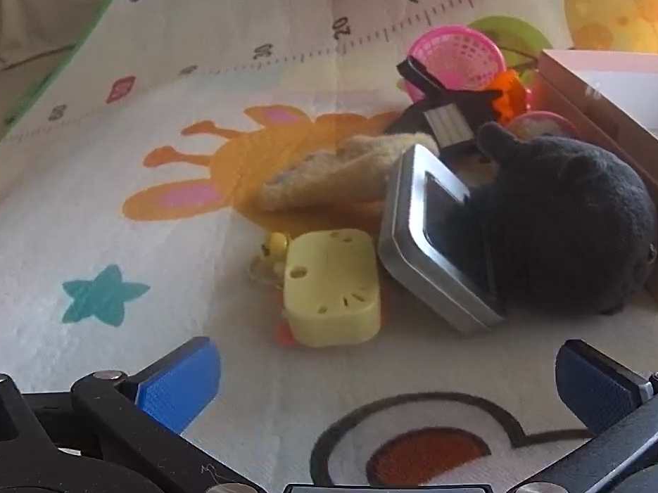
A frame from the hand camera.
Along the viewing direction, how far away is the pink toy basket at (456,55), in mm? 414 millimetres
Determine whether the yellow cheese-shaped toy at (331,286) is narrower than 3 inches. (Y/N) Y
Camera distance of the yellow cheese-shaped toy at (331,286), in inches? 8.1 inches
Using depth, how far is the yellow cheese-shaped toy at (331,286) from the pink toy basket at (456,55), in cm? 27.4 centimetres
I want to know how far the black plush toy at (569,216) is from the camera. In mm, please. 195 millimetres
